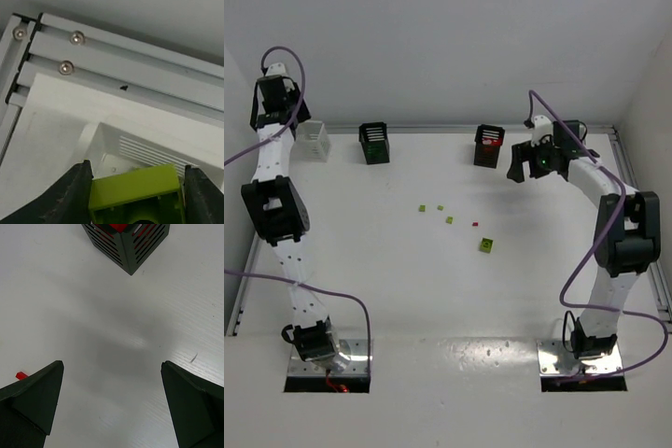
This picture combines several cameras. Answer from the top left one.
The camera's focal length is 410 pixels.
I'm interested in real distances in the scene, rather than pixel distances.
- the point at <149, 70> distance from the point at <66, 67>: 2.9 inches.
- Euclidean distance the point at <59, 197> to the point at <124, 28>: 11.3 inches.
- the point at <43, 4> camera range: 15.3 inches.
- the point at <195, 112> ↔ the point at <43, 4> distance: 6.9 inches.
